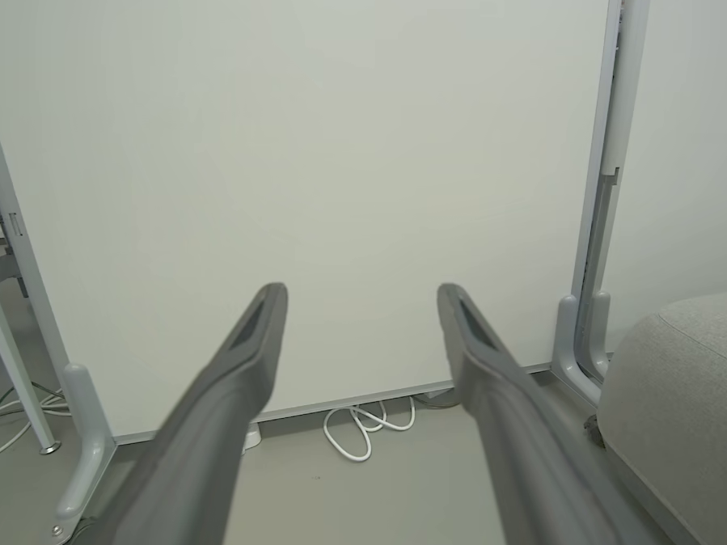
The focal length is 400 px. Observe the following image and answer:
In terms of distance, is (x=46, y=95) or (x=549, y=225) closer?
(x=46, y=95)

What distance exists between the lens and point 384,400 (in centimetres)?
91.2

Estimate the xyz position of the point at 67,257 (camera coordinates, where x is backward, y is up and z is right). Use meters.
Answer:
(-0.626, 0.024, -0.467)

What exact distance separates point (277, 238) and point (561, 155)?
0.53m

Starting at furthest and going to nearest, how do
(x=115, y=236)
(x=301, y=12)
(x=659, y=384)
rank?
(x=115, y=236), (x=301, y=12), (x=659, y=384)

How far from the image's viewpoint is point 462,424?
0.83 meters

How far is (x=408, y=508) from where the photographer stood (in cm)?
66.1

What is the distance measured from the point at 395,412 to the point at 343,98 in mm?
646

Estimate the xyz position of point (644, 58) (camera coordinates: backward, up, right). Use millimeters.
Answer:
(-665, 381, 500)

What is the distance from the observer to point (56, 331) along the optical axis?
66.4 cm

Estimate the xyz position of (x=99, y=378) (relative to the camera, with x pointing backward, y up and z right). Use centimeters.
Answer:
(-70.6, -18.7, -46.6)

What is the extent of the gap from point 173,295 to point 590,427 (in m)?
0.82

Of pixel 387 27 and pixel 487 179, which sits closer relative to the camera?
pixel 387 27

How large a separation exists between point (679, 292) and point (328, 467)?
0.86 meters

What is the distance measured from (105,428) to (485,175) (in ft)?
2.74

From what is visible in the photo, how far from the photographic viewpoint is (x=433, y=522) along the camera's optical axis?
634mm

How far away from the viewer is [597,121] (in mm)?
699

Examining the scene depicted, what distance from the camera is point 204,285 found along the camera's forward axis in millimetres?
681

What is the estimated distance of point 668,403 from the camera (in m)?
0.49

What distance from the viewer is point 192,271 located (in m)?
0.67

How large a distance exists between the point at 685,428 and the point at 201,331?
0.73 meters

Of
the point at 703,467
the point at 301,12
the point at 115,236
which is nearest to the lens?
the point at 703,467

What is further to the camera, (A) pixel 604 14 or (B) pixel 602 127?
(B) pixel 602 127
